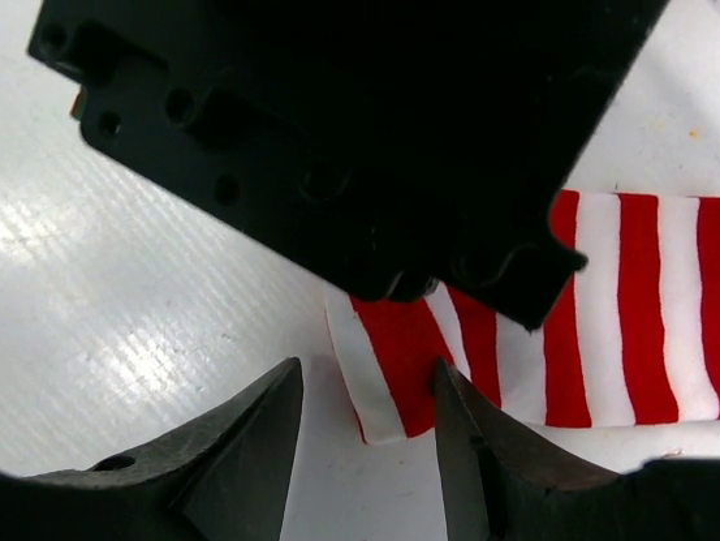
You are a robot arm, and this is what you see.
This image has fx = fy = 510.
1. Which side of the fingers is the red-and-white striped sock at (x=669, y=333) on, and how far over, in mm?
109 millimetres to the right
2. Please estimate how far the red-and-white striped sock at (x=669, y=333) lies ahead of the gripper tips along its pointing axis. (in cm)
~3.1 centimetres
